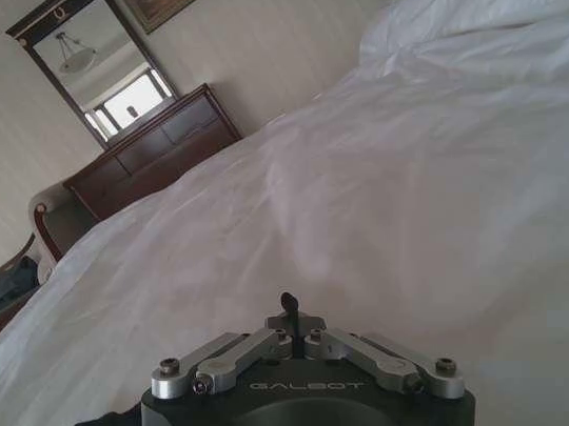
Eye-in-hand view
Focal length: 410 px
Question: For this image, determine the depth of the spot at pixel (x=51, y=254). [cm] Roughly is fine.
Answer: 253cm

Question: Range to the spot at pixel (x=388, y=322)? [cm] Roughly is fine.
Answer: 22cm

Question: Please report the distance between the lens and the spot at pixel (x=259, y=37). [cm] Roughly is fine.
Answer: 302cm

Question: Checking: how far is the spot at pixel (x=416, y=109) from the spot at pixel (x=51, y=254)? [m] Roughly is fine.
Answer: 2.64m

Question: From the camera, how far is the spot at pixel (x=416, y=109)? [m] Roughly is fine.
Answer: 0.46m

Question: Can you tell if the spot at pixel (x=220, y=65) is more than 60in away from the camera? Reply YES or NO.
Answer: YES

